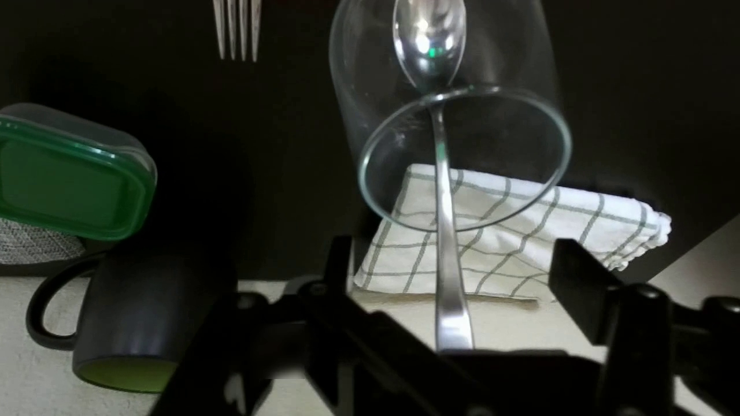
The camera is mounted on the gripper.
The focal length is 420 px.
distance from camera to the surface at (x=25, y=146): 22.1 cm
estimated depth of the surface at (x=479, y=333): 42.8 cm
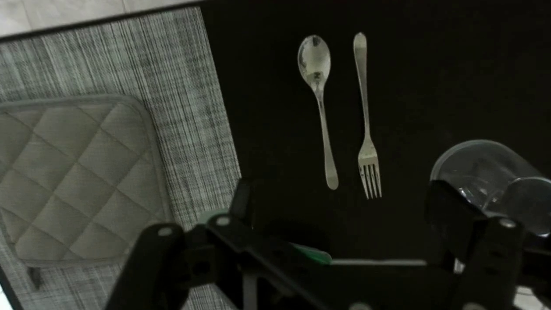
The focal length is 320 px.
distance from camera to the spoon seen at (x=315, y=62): 33.3 cm
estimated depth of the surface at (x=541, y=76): 33.6 cm
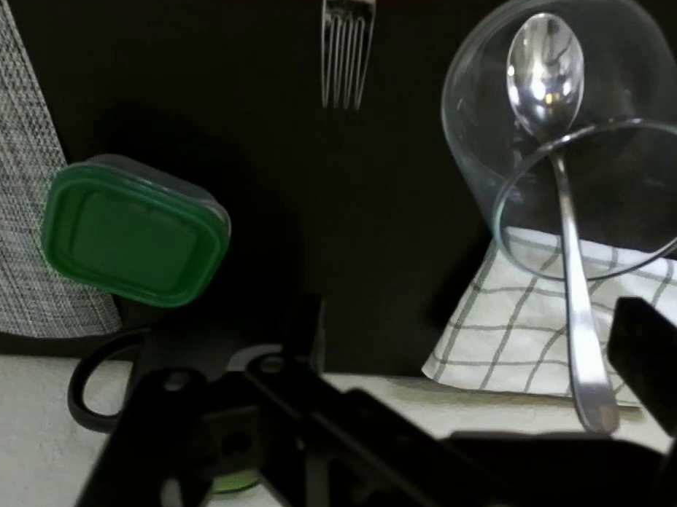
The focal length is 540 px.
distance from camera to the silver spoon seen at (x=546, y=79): 22.4 cm
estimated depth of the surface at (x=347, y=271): 36.1 cm
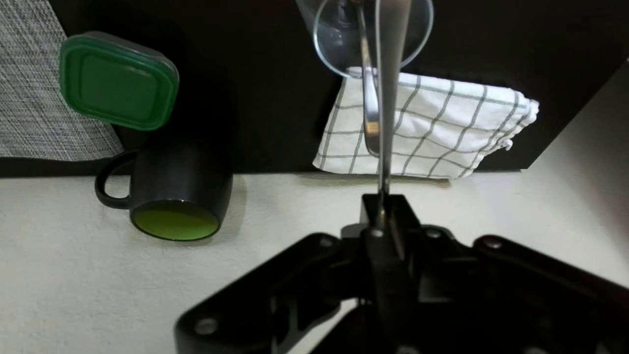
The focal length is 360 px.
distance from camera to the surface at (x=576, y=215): 51.6 cm
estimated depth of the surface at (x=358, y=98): 37.9 cm
